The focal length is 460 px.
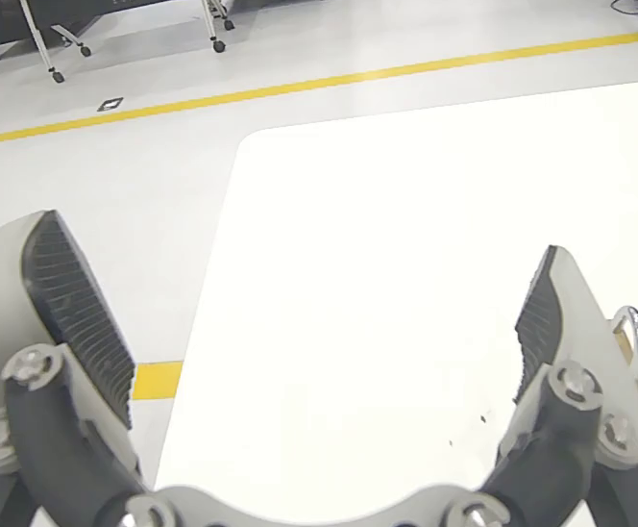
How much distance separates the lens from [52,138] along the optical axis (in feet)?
7.353

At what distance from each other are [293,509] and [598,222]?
0.310 metres

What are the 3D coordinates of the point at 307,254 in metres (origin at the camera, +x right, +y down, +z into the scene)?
(-0.009, -0.008, 0.394)

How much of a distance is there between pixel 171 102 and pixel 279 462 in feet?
7.697

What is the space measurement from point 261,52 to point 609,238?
8.325ft

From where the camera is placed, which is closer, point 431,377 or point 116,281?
point 431,377

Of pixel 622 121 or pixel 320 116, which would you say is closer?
pixel 622 121

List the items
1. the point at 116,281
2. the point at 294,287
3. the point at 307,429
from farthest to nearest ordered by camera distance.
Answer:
the point at 116,281 → the point at 294,287 → the point at 307,429

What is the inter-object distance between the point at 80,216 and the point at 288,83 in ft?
3.780

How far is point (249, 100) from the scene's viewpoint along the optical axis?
2.135 m

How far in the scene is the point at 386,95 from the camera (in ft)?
6.447

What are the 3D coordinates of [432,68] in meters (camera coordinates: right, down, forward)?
(0.532, -0.906, 2.070)

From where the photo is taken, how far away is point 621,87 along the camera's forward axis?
473mm

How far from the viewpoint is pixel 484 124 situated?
47.2 cm

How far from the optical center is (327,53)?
7.768 feet

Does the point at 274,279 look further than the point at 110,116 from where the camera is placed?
No

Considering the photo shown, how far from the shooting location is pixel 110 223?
1698 mm

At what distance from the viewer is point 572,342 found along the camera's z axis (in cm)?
9.6

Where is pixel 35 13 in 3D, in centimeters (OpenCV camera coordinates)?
(-176.5, -153.8, 268.4)

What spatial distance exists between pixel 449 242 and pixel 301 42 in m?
2.488

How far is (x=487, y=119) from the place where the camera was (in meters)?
0.476

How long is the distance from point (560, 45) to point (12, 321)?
248.4 cm

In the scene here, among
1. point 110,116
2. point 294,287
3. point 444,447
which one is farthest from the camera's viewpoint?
point 110,116
